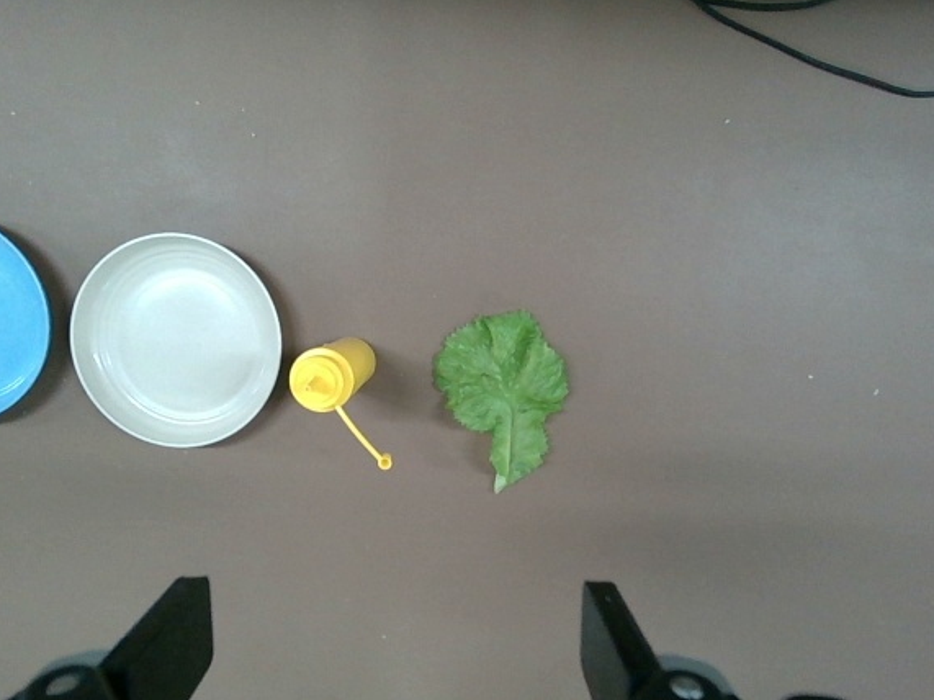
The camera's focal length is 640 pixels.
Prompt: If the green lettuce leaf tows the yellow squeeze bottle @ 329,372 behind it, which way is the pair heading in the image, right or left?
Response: right

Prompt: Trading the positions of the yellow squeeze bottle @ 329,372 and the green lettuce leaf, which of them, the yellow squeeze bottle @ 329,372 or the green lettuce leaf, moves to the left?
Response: the green lettuce leaf

